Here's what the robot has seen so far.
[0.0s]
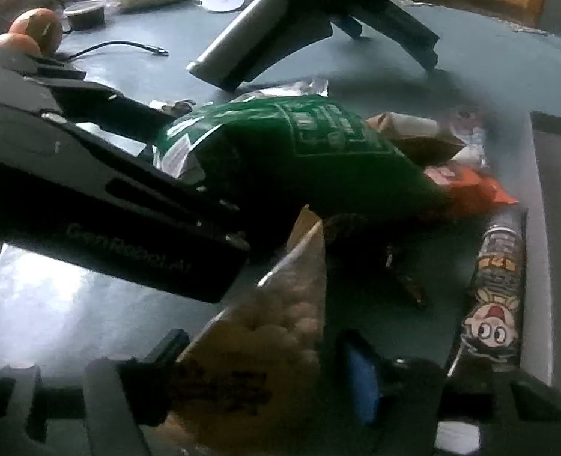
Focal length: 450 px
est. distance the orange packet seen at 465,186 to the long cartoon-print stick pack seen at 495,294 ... 60 mm
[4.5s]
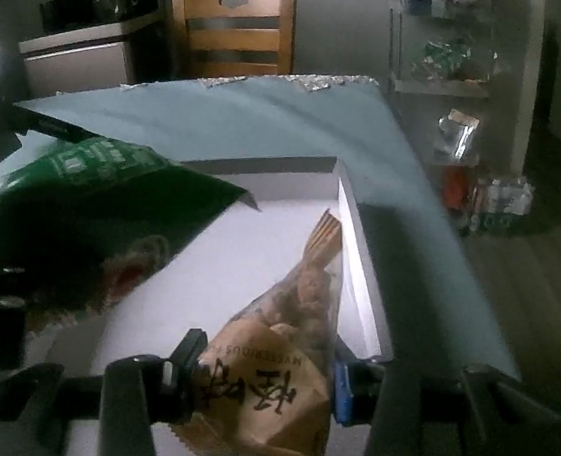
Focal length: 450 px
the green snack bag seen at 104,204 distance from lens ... 150 mm
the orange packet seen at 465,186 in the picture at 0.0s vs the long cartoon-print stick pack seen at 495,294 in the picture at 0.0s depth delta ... 36 mm
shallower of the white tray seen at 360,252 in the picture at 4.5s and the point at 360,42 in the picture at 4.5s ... The white tray seen at 360,252 in the picture at 4.5s
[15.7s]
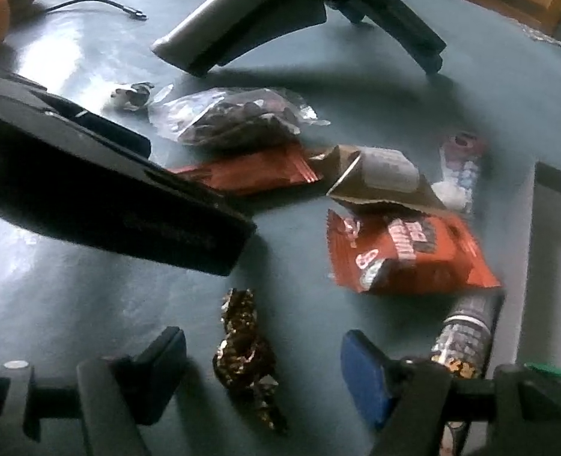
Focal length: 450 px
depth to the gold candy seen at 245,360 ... 152 mm
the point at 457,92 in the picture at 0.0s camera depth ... 351 mm
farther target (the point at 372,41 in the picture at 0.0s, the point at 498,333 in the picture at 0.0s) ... The point at 372,41 in the picture at 0.0s
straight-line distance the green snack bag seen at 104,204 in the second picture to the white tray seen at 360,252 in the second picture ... 151 mm
